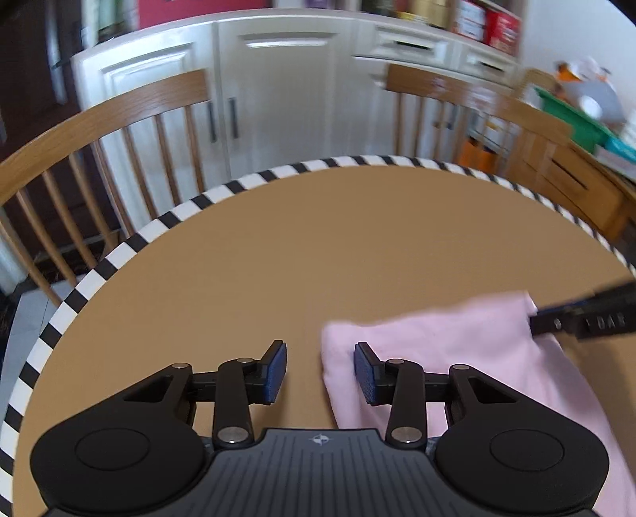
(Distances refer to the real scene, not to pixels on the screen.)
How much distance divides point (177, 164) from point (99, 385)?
872 millimetres

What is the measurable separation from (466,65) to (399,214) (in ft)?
3.49

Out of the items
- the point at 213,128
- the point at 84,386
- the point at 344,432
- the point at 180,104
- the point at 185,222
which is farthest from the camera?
the point at 213,128

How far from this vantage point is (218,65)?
25.84 inches

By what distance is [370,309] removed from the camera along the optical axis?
206 millimetres

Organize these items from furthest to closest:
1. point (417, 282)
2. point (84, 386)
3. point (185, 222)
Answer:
point (185, 222), point (417, 282), point (84, 386)

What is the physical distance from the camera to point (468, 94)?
1.621 feet

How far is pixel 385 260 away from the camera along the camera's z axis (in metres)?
0.24

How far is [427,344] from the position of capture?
0.18 meters

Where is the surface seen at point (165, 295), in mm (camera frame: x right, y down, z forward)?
(-115, 11, 207)

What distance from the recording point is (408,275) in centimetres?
23.0

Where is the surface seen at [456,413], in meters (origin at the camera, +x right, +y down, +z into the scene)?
(0.042, 0.039, 0.075)

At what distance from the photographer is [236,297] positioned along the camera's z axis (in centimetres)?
21.0

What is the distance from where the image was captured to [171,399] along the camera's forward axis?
72 millimetres

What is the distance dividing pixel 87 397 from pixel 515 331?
0.31 meters

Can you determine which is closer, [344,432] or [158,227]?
[344,432]

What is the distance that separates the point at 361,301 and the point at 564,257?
278 millimetres

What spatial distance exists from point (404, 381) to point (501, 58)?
1.43 m

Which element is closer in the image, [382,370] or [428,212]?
[382,370]

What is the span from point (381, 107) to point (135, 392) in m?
1.09

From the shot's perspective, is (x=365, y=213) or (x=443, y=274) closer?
(x=443, y=274)

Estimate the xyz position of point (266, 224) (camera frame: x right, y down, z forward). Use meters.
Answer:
(-0.045, -0.052, 0.267)

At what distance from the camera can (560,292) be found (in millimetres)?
226
